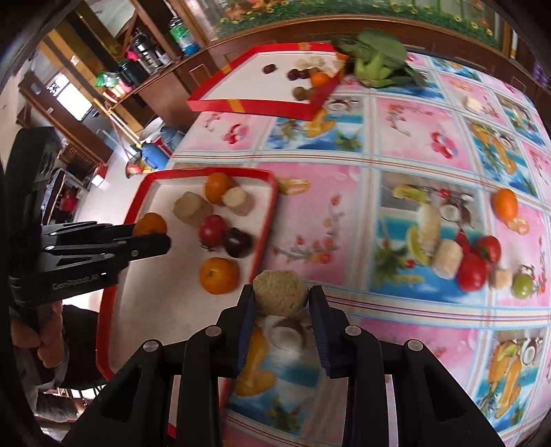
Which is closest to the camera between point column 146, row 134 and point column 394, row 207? point column 394, row 207
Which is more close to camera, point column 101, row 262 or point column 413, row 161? point column 101, row 262
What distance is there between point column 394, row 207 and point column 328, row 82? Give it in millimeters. 212 mm
